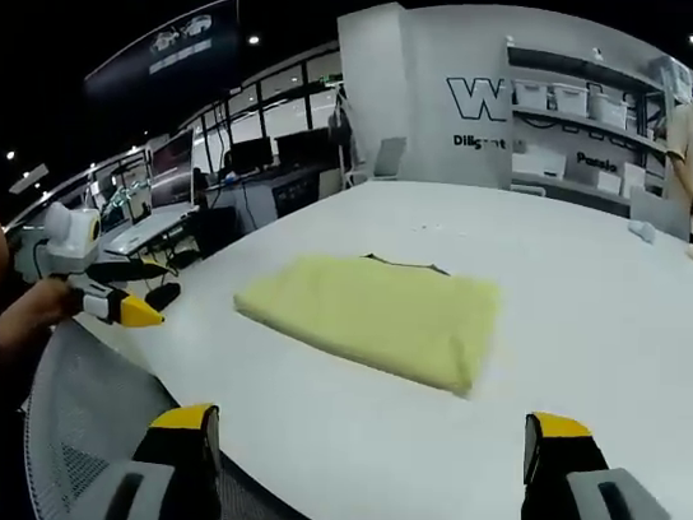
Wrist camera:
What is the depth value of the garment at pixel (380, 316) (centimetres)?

33.9cm.

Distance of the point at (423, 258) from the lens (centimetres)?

48.1cm.

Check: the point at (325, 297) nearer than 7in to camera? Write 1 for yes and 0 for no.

0

